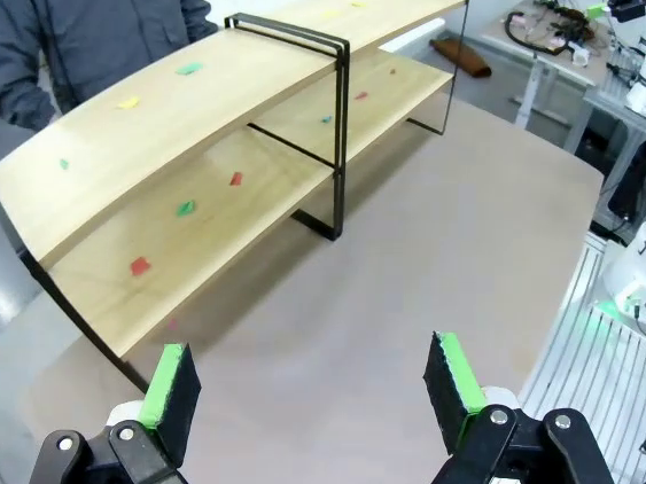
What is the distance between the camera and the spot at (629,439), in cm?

59.5 centimetres

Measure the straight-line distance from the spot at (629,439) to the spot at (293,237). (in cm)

78.2 centimetres

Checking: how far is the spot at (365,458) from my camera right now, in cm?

49.6 centimetres

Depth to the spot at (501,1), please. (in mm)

2762 millimetres

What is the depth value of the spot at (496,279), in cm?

68.0 centimetres

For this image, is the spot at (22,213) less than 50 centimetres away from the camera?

Yes

